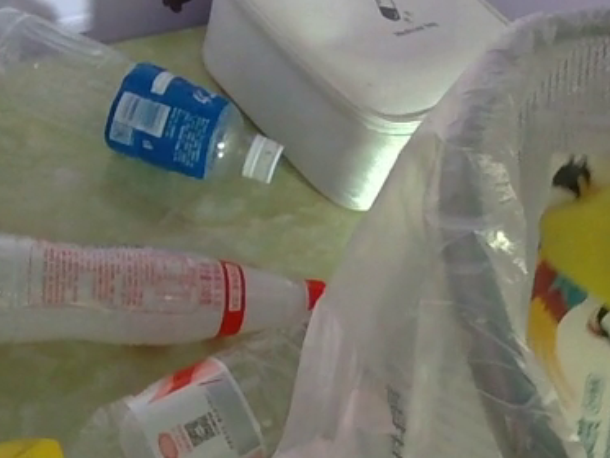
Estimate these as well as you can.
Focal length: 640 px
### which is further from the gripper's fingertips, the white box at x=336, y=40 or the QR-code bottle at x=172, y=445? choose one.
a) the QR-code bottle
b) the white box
b) the white box

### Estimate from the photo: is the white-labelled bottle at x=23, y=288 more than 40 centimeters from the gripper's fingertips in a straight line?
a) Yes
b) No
b) No

